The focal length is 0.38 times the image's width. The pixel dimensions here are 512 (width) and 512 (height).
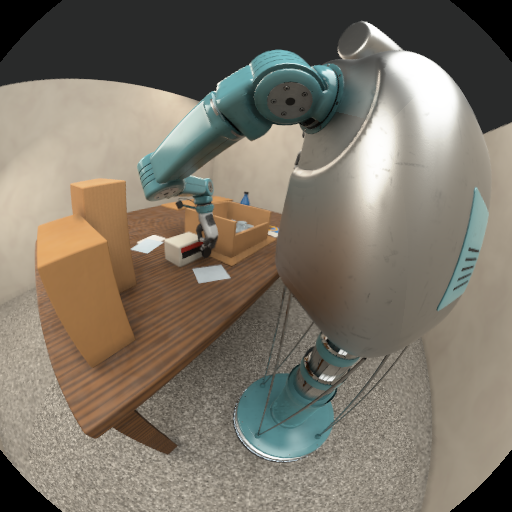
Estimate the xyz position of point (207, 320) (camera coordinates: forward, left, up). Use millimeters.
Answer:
(490, 131, -174)

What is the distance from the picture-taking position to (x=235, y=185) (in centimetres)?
311.4

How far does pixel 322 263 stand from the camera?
8.24 inches

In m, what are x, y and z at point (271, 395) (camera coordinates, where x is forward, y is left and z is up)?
(0.717, -0.070, -0.633)

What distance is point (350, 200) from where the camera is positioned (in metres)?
0.164

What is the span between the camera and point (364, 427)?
27.62 inches

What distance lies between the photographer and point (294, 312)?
1.678m

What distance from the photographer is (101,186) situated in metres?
0.355

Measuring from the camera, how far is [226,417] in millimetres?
779

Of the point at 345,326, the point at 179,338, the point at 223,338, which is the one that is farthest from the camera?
the point at 223,338

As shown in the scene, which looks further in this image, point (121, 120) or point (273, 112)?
point (121, 120)

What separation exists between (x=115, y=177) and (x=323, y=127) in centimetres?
249.4

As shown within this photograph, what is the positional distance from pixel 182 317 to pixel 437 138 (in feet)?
1.928

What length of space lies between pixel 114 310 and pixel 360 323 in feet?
1.370

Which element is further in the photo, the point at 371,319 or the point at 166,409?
the point at 166,409

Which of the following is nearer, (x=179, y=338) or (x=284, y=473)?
(x=179, y=338)

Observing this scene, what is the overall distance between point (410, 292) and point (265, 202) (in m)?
2.950

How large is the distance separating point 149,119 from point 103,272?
2.593 m

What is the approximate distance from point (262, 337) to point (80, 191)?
139.3 centimetres

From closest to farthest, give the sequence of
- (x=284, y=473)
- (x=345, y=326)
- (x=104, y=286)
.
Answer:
(x=345, y=326)
(x=104, y=286)
(x=284, y=473)

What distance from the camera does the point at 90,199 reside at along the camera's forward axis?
1.116 ft

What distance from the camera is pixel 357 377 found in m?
1.060

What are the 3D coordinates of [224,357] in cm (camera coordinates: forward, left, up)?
(115.9, 21.0, -67.8)
